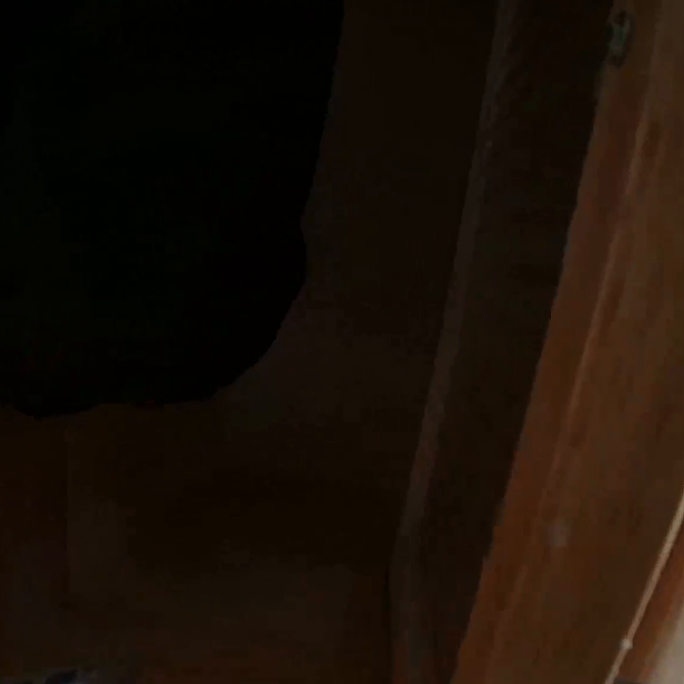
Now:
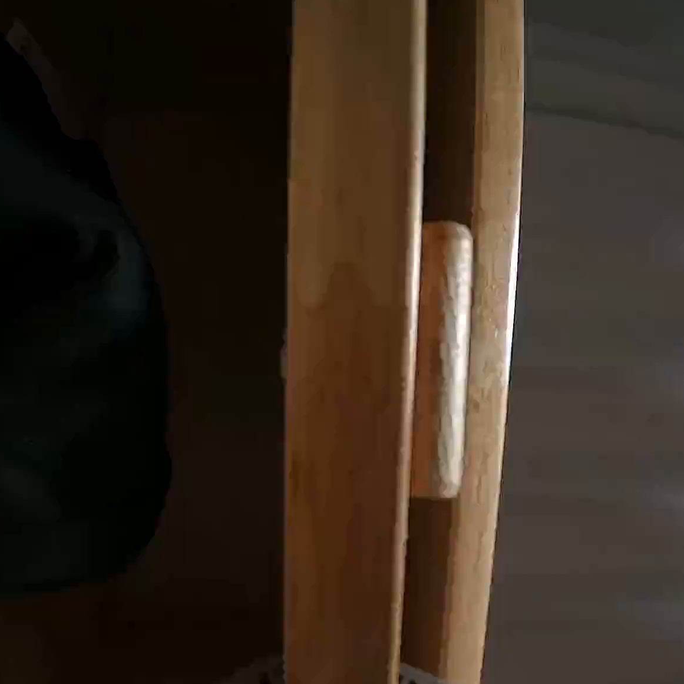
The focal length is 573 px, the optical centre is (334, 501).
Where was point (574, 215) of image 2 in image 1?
out of view
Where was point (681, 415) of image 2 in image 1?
out of view
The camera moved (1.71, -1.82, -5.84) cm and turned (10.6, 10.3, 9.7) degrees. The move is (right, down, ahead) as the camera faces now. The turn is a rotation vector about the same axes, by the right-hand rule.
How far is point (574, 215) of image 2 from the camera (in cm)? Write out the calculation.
Same point in image 1: out of view, so can't triangulate
Depth: about 96.9 cm
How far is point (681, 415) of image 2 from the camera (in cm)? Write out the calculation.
Same point in image 1: out of view, so can't triangulate
Depth: about 108.6 cm
